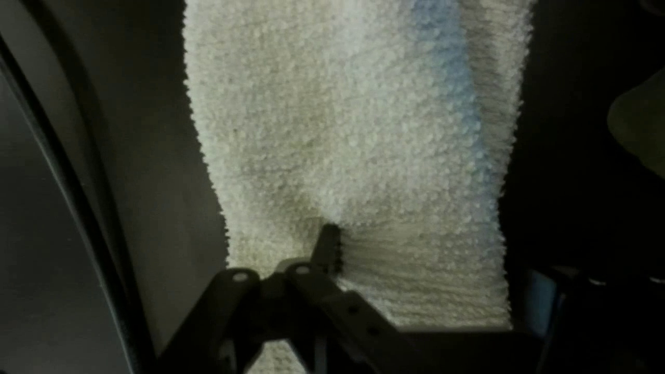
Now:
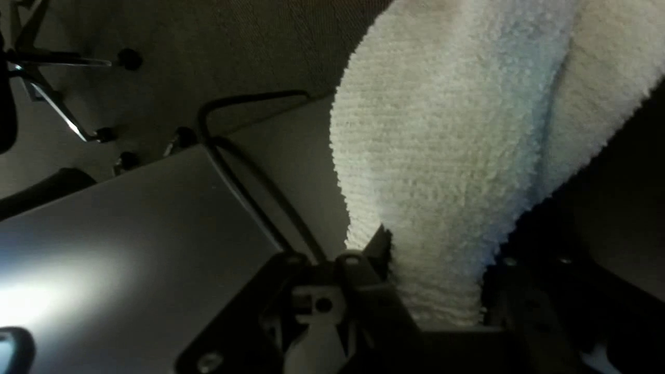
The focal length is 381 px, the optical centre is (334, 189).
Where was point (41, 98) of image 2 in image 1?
out of view
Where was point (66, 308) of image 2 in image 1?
out of view
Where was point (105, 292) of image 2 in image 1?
out of view
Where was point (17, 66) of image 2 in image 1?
out of view
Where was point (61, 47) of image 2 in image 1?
out of view
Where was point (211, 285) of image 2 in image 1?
out of view
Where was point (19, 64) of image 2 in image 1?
out of view
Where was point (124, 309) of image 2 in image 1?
out of view
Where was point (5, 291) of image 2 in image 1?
out of view
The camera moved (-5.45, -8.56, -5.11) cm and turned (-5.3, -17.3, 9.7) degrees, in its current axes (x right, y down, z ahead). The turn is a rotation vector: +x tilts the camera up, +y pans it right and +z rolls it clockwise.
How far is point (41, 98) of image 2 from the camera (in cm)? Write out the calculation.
Same point in image 1: out of view, so can't triangulate
Depth ≈ 167.2 cm
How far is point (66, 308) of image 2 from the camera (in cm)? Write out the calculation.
Same point in image 1: out of view, so can't triangulate
Depth ≈ 50.1 cm
